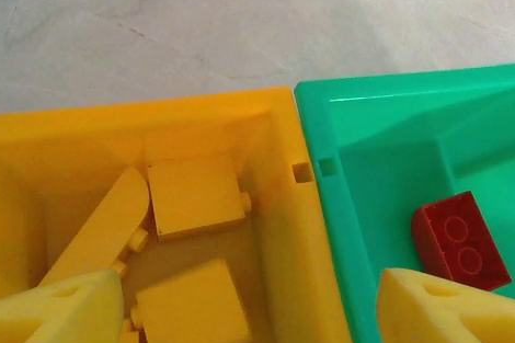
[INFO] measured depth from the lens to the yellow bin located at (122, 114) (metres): 0.151
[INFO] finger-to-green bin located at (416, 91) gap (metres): 0.118
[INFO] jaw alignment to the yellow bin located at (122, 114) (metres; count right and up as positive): (-0.044, +0.011)
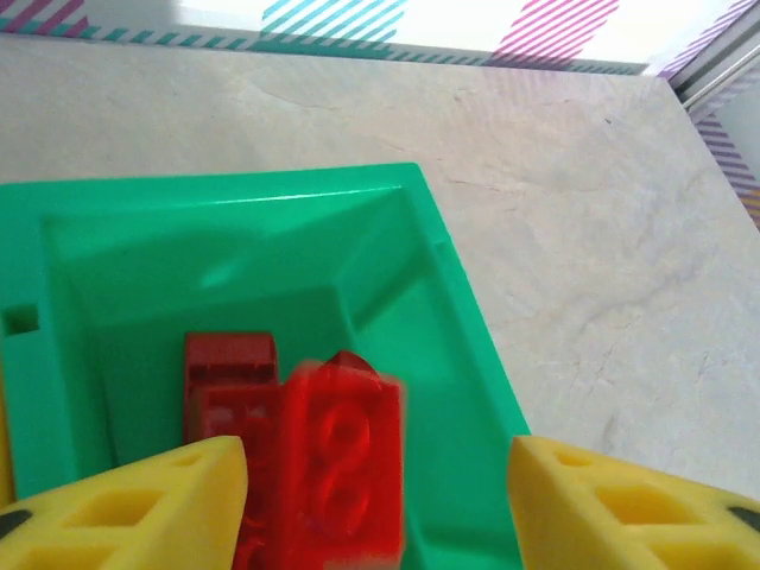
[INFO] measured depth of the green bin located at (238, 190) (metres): 0.131
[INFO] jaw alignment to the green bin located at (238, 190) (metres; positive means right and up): (-0.039, +0.039)
